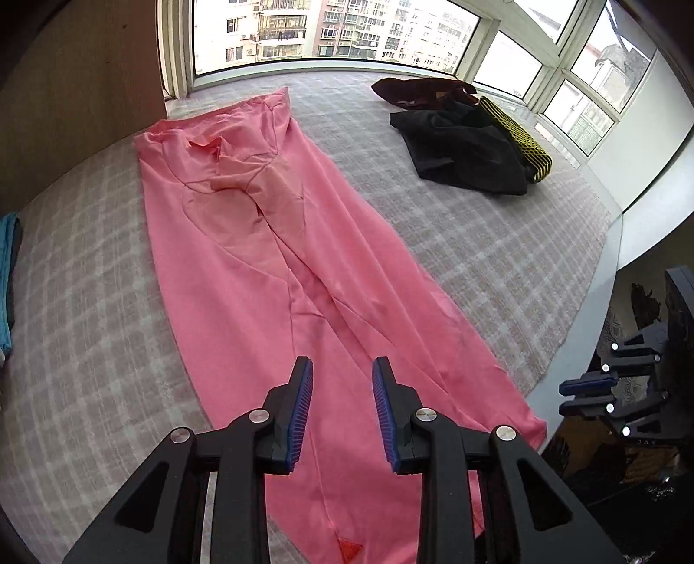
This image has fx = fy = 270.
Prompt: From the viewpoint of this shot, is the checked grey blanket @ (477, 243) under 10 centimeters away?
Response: Nope.

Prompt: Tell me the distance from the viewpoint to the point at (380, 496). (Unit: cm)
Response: Around 14.6 centimeters.

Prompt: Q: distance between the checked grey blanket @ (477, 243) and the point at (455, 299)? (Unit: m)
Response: That's roughly 0.091 meters.

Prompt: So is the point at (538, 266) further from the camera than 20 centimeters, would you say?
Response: Yep.

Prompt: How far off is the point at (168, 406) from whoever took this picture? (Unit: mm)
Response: Somewhere near 149 millimeters.

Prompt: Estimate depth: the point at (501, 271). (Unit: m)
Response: 0.267 meters.

